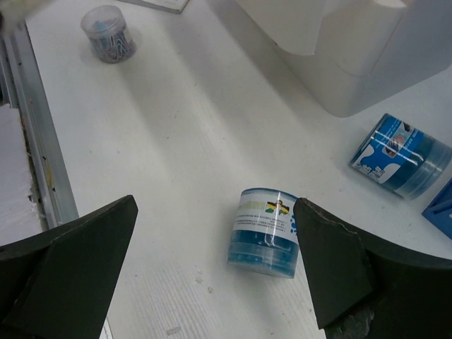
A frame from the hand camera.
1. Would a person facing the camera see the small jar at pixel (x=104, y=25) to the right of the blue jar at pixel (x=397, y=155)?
Yes
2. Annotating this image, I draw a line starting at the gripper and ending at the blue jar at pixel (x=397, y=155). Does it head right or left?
Right
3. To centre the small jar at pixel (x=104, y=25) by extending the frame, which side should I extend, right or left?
Left
